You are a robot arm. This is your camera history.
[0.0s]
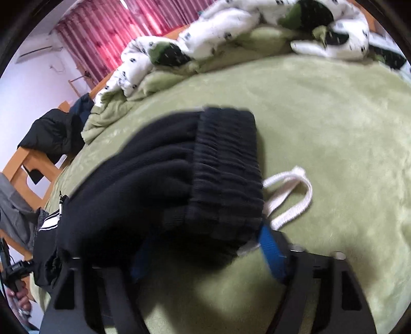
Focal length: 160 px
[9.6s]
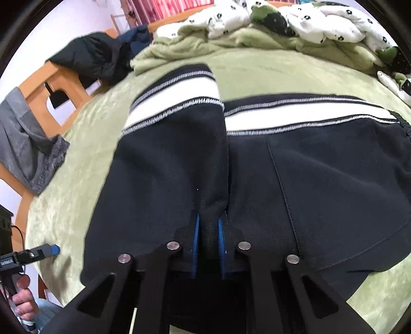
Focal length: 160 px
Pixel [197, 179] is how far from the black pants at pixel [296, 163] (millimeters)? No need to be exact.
96mm

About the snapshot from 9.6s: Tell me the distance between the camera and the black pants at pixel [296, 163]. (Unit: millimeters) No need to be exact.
138mm

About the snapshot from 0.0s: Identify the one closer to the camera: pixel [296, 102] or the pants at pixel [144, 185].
the pants at pixel [144, 185]

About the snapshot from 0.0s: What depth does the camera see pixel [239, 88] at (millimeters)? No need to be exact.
293mm

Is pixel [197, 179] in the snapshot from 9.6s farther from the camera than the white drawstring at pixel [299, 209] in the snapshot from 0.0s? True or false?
true

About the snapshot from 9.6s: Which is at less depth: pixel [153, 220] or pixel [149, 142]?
pixel [153, 220]

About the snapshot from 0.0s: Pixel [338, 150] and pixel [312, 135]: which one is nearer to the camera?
pixel [338, 150]

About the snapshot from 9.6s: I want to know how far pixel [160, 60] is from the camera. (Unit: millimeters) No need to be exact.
563mm

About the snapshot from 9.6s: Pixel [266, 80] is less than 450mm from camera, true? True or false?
true

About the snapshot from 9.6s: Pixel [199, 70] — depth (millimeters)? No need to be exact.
148mm

